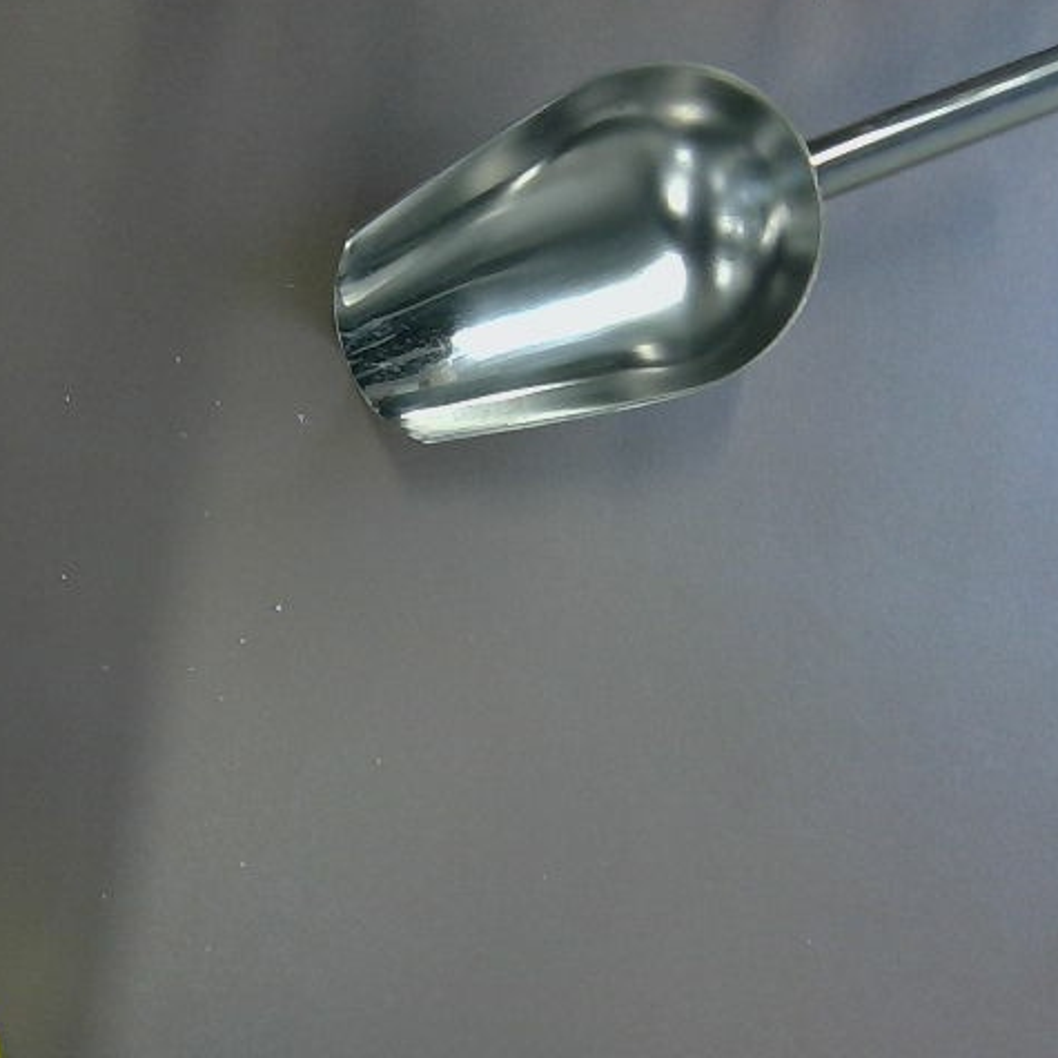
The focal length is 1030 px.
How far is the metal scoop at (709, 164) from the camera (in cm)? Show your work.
Physical size ≈ 8.5 cm
Opposite edges: (662, 68), (789, 323)
Size in the image = √((789 - 662)² + (323 - 68)²) = 285 px
Distance = focal length · physical size / size in the image = 1030 · 8.5 / 285 = 30.7 cm
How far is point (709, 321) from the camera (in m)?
0.32
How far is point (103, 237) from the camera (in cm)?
33.3
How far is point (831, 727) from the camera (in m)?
0.36
